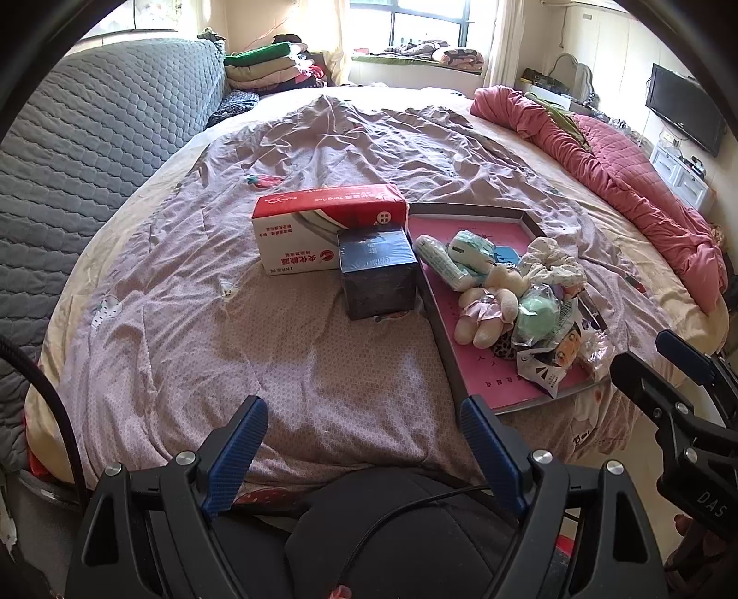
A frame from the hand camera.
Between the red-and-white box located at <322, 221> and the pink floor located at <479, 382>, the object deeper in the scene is the red-and-white box.
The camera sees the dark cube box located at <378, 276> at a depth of 272mm.
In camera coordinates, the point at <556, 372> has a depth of 233mm.
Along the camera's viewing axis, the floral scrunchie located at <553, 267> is 261mm out.
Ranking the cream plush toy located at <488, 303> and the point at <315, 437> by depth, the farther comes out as the cream plush toy located at <488, 303>.
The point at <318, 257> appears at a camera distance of 334mm.
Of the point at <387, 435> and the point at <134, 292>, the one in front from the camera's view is the point at <387, 435>.
